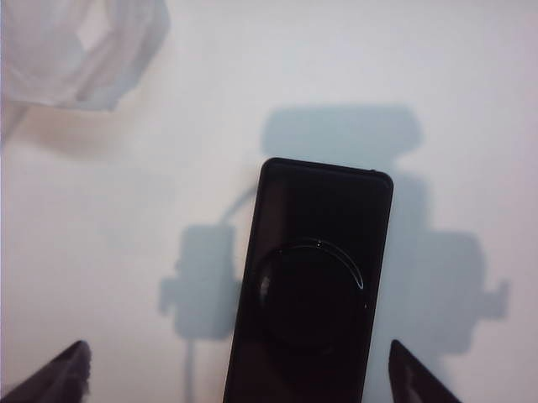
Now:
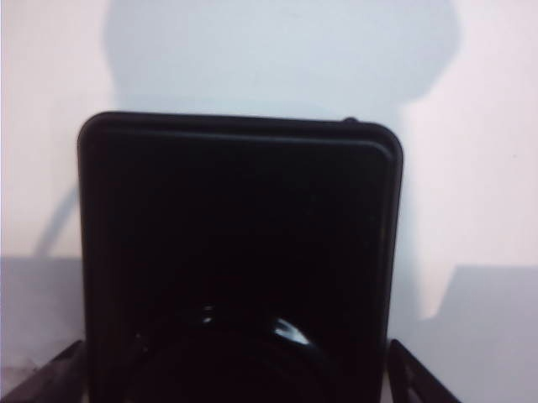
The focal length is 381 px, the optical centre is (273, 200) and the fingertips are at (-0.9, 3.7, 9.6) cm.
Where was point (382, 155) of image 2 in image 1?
[384, 185]
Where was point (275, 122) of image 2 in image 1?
[342, 164]
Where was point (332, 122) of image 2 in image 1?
[365, 170]
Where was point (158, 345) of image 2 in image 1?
[283, 251]
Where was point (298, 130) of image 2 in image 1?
[351, 168]
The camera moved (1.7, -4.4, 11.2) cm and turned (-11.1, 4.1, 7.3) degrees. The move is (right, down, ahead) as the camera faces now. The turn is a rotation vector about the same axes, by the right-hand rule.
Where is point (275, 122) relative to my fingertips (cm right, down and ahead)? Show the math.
Match in image 1: (342, 164)
Lens distortion: small
Corrected for the turn = (342, 164) rotated by (11.1, -4.1, -7.3) degrees = (306, 81)
Disparity in y = 81 - 122 = -41 px
Pixels from centre = 81 - 200 = -119 px
Depth = (focal length * move down - pixels from centre * move ahead) / disparity = (381 * (-4.4) - (-119) * 11.2) / (-41) = (-1676.4 - (-1332.8)) / (-41) = -343.6 / (-41) = 8.4 cm
Right of the camera = (x - centre x) * depth / focal length = (275 - 273) * 8.4 / 381 = 0.0 cm
Down from the camera = (y - centre y) * depth / focal length = (122 - 200) * 8.4 / 381 = -1.7 cm
From the fingertips = (right, down, depth) - fingertips = (0.0, -1.7, 8.4) - (-0.9, 3.7, 9.6) = (0.9, -5.4, -1.2) cm
Would the fingertips close on that exact spot? no
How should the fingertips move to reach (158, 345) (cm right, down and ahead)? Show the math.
Match in image 1: (283, 251)
Lens distortion: small
Corrected for the turn = (283, 251) rotated by (11.1, -4.1, -7.3) degrees = (257, 177)
Disparity in y = 177 - 345 = -168 px
Pixels from centre = 177 - 200 = -23 px
Depth = (focal length * move down - pixels from centre * move ahead) / disparity = (381 * (-4.4) - (-23) * 11.2) / (-168) = (-1676.4 - (-257.6)) / (-168) = -1418.8 / (-168) = 8.4 cm
Right of the camera = (x - centre x) * depth / focal length = (158 - 273) * 8.4 / 381 = -2.5 cm
Down from the camera = (y - centre y) * depth / focal length = (345 - 200) * 8.4 / 381 = 3.2 cm
From the fingertips = (right, down, depth) - fingertips = (-2.5, 3.2, 8.4) - (-0.9, 3.7, 9.6) = (-1.6, -0.5, -1.2) cm
Would the fingertips close on that exact spot? maybe
